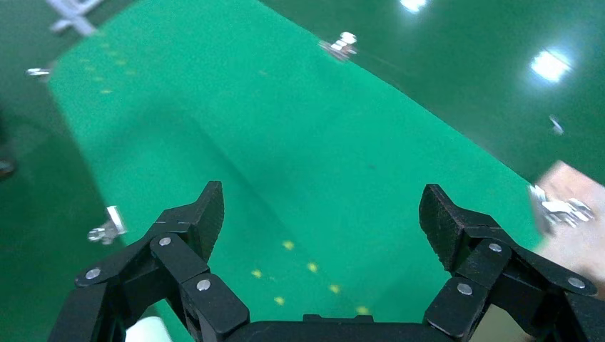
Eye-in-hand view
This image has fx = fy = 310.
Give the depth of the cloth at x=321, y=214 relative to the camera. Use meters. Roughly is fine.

0.55 meters

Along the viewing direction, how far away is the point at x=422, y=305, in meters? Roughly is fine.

0.45 meters

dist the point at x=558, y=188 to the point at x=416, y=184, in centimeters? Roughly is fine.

20 centimeters

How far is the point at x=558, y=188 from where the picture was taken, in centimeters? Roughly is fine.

46 centimeters

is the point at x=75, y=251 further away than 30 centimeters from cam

Yes

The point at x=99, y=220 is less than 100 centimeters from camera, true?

Yes

